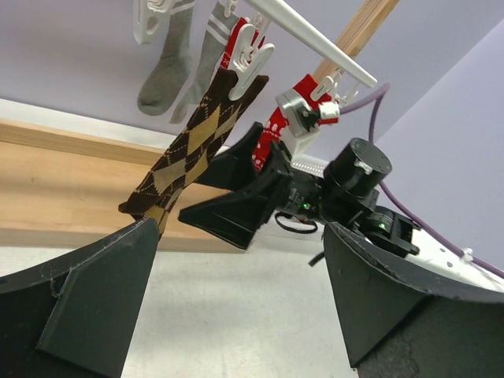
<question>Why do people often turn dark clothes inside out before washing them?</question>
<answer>It helps protect the outer side from fading and wear.</answer>
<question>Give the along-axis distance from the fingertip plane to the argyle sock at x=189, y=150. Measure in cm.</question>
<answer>11.6</answer>
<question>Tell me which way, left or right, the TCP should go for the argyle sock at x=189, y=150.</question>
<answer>left</answer>
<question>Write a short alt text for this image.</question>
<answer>A black robotic hand reaches toward socks hanging from white clips on a rack.</answer>
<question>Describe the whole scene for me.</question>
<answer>Several socks, including grey, red and brown patterned ones, hang from white clips on a rack. A black robotic hand on an arm with a purple cable reaches in from the right, and two dark gripper jaws show at the lower edges. Behind them are a pale wall and light wood surfaces.</answer>
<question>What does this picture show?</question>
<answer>It shows a robot hand with black fingers beside socks clipped to a white hanging rack, seen from between two dark gripper jaws.</answer>
